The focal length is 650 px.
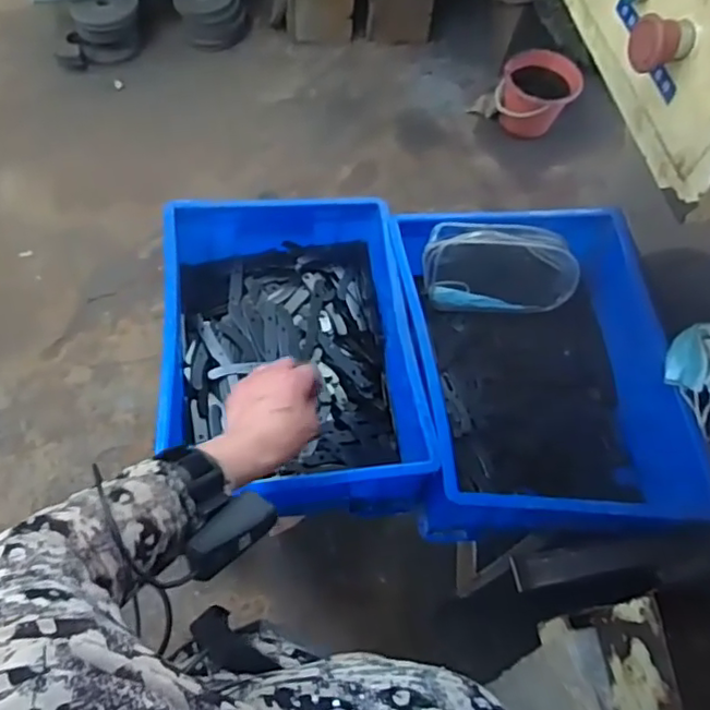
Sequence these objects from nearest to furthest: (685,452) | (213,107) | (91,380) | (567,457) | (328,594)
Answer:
(685,452)
(567,457)
(328,594)
(91,380)
(213,107)

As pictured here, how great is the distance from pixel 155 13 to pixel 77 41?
1.007ft

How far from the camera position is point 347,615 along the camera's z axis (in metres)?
1.383

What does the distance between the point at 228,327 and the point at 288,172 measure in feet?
4.106

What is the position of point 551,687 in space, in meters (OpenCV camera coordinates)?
(0.198, 0.338, 0.670)

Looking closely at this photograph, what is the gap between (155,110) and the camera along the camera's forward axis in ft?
6.543

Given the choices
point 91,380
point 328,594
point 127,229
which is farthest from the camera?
point 127,229

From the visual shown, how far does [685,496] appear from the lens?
2.523 ft

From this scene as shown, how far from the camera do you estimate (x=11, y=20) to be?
2167 mm

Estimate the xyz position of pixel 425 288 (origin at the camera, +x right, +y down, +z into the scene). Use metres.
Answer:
(0.096, -0.092, 0.912)

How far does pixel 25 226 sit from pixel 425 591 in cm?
145.3

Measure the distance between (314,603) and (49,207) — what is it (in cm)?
130.9

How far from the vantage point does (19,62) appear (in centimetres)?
205.6

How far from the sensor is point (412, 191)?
2009 millimetres

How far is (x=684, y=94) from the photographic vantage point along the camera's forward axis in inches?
20.48

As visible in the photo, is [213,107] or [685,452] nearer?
[685,452]

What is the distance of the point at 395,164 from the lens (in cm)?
198.5

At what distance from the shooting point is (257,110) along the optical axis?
6.790 feet

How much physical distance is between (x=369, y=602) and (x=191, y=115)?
1532 millimetres

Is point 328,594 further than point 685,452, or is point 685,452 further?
point 328,594

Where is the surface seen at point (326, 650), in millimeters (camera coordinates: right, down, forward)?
(-61, 626, 1353)

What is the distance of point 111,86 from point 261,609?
1737 millimetres

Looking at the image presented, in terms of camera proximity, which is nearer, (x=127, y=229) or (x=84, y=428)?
(x=84, y=428)
